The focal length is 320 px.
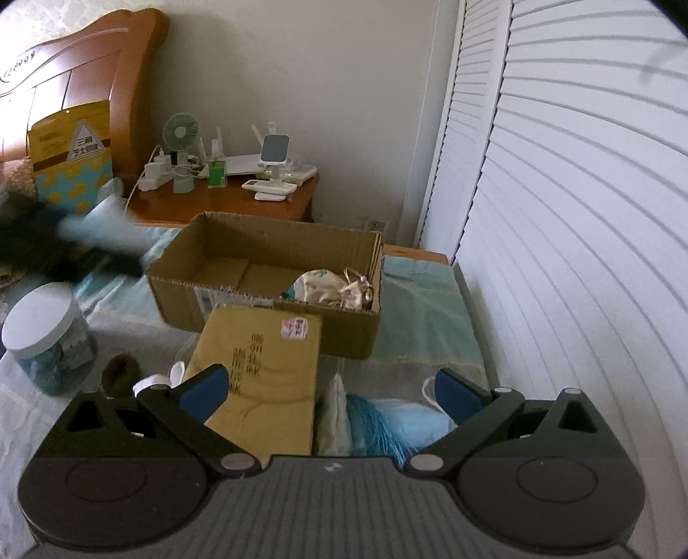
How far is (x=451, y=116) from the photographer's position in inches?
27.20

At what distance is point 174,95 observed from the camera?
0.791 m

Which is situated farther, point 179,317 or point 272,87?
point 272,87

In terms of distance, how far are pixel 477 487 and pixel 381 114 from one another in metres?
0.952

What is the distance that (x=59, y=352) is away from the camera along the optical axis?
22.7cm

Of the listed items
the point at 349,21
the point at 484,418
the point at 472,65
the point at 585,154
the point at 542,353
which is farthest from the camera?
the point at 349,21

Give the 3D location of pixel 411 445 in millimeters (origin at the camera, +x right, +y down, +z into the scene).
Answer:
(53, 100, 193)

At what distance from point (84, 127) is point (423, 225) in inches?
40.56

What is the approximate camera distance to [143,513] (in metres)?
0.034

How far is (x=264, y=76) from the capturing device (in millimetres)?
765

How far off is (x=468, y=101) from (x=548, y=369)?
59.8 cm

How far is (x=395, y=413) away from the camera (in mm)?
216

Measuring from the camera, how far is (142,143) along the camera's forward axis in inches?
29.71

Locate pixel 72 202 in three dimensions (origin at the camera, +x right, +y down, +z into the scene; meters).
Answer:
(-0.716, -0.258, 0.637)

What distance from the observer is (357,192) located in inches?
38.11

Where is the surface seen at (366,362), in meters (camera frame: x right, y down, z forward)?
(0.033, 0.063, 0.301)

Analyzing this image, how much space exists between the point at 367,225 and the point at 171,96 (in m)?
0.796

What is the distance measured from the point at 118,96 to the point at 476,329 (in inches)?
40.45

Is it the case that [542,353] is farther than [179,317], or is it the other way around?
[179,317]

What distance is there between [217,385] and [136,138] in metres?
0.926

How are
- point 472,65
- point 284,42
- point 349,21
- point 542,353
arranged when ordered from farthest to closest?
1. point 284,42
2. point 349,21
3. point 472,65
4. point 542,353

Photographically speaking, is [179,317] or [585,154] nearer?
[585,154]

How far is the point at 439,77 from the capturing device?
27.48 inches
